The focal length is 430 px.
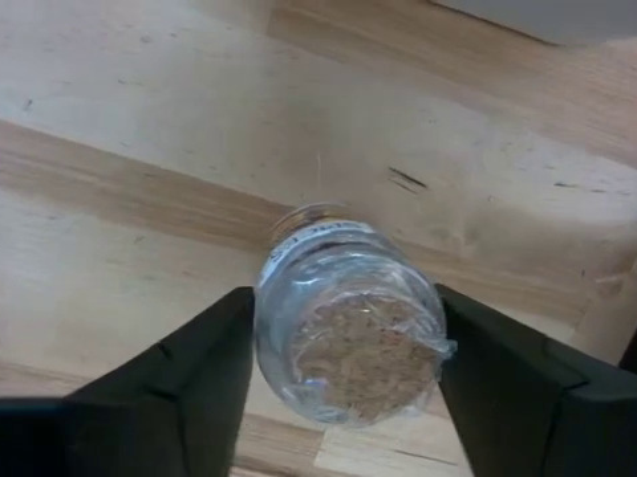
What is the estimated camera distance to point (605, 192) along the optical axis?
14.3 centimetres

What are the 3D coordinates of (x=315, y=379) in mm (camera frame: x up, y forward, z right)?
(-28, 86, -1)

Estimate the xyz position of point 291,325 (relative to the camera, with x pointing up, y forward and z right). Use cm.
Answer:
(-1.7, 8.4, -0.5)

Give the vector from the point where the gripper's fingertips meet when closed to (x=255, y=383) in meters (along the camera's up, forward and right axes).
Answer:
(-0.031, 0.036, -0.029)

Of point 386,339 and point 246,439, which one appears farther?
point 246,439

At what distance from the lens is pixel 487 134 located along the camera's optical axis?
0.134 m

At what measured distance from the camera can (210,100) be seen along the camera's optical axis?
12.3 cm

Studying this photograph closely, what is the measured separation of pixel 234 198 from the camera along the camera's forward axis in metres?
0.130

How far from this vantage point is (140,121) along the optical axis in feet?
0.400

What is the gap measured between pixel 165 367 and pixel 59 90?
95 millimetres

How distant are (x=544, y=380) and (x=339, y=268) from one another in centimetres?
4.2

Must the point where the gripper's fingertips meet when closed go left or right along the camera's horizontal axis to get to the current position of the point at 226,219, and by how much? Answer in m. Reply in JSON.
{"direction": "left", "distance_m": 0.036}

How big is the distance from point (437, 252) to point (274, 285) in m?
0.067

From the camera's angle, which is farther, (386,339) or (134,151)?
(134,151)

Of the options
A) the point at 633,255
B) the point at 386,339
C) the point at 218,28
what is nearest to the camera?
the point at 386,339

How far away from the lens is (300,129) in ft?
0.418

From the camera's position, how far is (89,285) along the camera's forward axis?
0.431ft

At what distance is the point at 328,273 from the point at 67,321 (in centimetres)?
9.4

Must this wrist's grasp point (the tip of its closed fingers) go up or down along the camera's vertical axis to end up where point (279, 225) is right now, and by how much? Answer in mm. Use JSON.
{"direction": "up", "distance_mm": 22}

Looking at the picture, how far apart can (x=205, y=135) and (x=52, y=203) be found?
5.0 cm

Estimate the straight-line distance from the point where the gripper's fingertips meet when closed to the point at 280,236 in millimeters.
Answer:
36

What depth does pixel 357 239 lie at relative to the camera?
0.102 meters

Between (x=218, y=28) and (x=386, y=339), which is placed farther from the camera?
(x=218, y=28)

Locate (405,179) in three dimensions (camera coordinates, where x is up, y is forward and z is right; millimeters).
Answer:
(18, 135, 27)

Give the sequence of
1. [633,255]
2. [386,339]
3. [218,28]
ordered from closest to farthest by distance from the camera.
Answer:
[386,339], [218,28], [633,255]

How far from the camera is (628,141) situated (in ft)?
0.459
